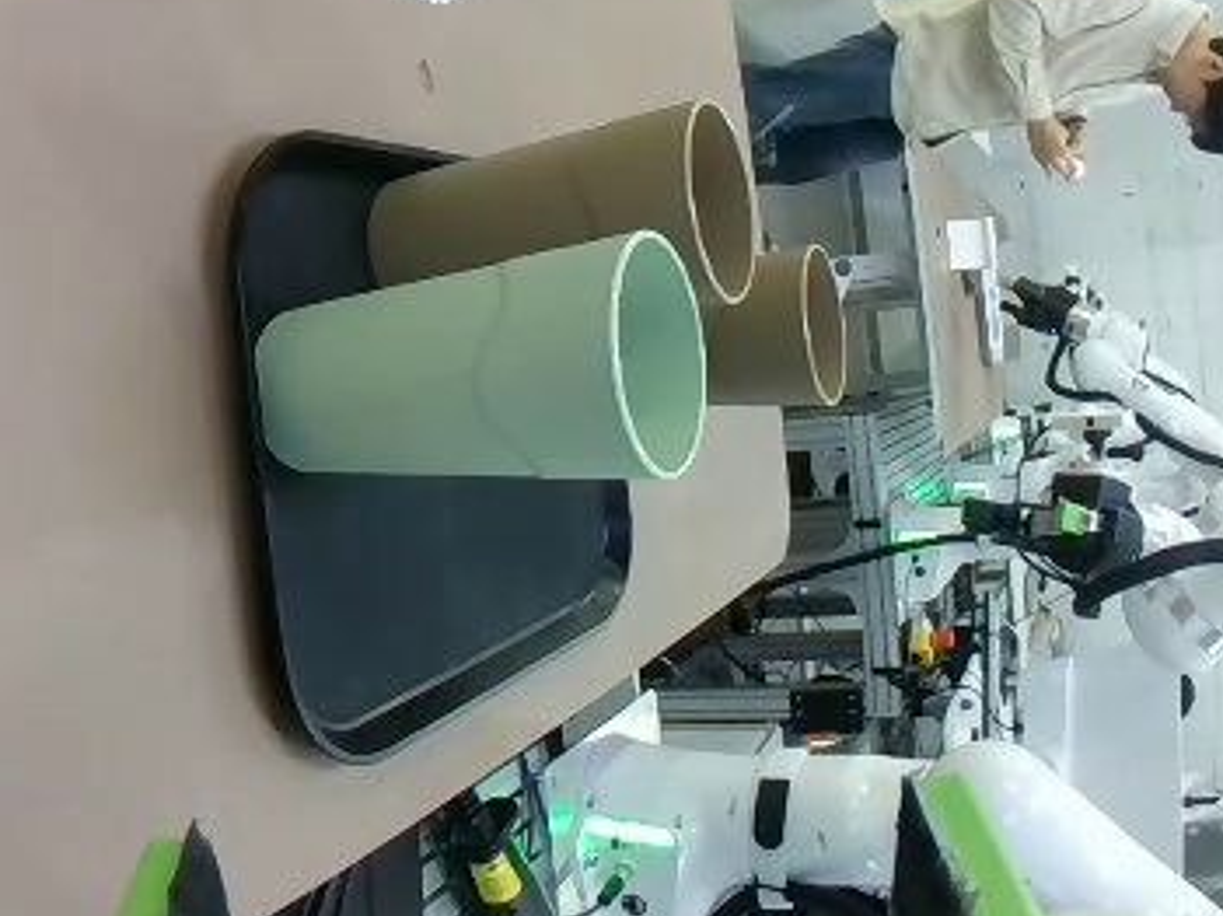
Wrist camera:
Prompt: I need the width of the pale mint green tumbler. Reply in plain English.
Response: The pale mint green tumbler is roughly 0.071 m across.

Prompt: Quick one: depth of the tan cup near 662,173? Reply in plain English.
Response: The depth at the tan cup near 662,173 is 0.486 m.

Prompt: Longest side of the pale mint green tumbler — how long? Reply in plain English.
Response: The longest measurement of the pale mint green tumbler is around 0.170 m.

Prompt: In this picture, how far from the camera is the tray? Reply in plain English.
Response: Looking through the camera, the tray is about 0.572 m away.

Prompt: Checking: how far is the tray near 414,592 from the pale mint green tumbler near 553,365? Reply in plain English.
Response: The real-world distance between the tray near 414,592 and the pale mint green tumbler near 553,365 is approximately 0.204 m.

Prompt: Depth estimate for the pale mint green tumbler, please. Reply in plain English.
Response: The camera sees the pale mint green tumbler at a depth of 0.408 m.

